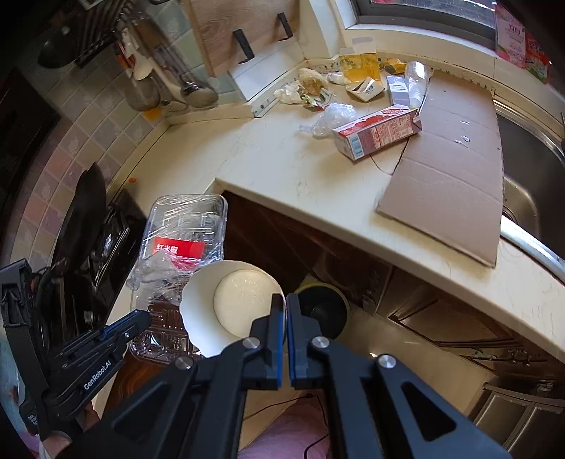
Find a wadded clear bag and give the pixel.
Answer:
(334, 117)

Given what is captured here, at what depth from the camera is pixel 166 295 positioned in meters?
0.171

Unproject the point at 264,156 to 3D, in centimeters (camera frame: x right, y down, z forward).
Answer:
(-3.3, -15.1, 36.1)

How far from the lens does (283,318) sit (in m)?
0.101

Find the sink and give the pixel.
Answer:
(530, 176)

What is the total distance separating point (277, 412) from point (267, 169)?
1.014 m

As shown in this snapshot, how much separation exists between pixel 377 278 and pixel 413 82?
40.8 centimetres

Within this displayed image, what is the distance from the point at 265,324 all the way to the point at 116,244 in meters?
0.535

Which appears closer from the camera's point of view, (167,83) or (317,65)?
(167,83)

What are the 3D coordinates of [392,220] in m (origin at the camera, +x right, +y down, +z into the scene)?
(0.127, -0.025, 0.228)

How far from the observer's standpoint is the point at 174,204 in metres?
0.216

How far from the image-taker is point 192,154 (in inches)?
18.81

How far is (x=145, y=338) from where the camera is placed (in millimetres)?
160

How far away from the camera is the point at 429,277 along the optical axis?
200mm

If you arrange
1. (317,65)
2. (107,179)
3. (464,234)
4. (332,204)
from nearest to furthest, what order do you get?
1. (464,234)
2. (332,204)
3. (317,65)
4. (107,179)

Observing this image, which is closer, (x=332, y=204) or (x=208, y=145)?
(x=332, y=204)

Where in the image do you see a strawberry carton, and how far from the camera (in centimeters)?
(378, 132), 24.5 centimeters

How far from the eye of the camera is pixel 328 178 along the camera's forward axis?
28.9 centimetres

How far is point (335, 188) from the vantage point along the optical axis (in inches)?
10.90

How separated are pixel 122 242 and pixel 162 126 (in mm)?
541
